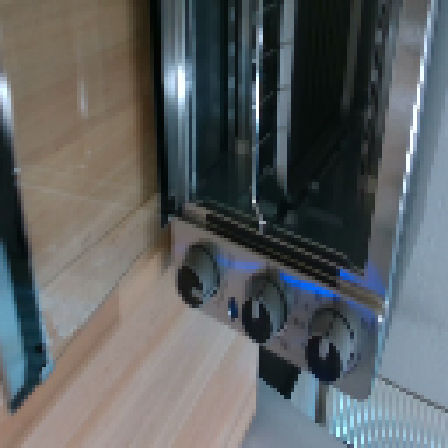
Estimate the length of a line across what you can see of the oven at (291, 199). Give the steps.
Actual span ≈ 20.4 cm
Edges: (162, 199), (404, 199)
Span in pixels = 404 - 162 = 242 px
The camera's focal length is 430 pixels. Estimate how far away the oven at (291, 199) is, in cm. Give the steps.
Depth = focal length * actual span / span in pixels = 430 * 20.4 / 242 = 36.2 cm
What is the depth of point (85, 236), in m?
0.34
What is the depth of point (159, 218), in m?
0.41
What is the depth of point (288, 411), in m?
0.87
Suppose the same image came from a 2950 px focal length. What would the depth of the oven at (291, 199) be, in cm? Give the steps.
Depth = focal length * actual span / span in pixels = 2950 * 20.4 / 242 = 248.7 cm
